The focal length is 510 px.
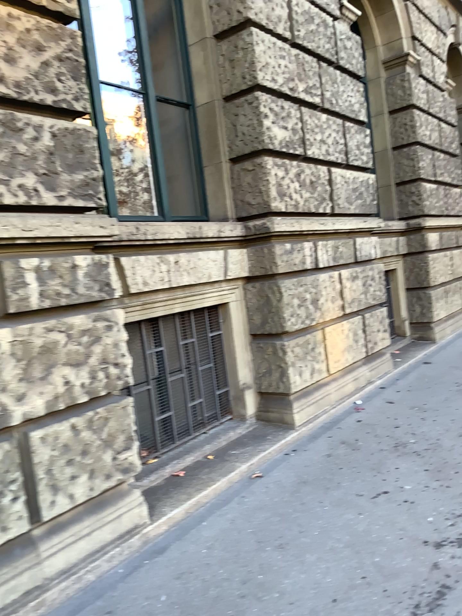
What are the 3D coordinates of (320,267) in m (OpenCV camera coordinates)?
(0.84, -0.32, 4.73)

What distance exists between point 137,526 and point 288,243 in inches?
103

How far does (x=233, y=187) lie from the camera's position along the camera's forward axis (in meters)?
4.30

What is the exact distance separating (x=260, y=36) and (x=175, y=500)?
3667 mm

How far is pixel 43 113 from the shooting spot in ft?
8.43

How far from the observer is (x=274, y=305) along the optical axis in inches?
170

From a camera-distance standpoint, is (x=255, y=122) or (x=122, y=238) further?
(x=255, y=122)

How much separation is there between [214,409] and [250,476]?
2.78ft

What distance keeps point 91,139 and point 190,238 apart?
46.0 inches

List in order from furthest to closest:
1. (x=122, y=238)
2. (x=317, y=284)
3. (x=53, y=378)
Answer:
(x=317, y=284) → (x=122, y=238) → (x=53, y=378)

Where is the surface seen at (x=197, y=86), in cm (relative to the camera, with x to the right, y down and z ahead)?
(-28, -182, 433)

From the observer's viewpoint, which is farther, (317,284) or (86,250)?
(317,284)

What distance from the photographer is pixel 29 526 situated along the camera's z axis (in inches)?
95.0

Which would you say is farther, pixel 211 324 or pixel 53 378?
pixel 211 324

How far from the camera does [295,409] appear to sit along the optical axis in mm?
4410

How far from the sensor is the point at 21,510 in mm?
2383

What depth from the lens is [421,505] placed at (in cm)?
297

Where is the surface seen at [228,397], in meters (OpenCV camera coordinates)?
(-0.01, 0.82, 4.37)

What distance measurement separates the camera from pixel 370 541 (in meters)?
2.68

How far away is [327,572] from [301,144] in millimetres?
3495

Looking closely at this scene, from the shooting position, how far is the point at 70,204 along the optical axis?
2674 millimetres

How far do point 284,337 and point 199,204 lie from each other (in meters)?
1.37

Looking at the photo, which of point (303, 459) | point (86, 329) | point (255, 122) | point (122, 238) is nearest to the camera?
point (86, 329)
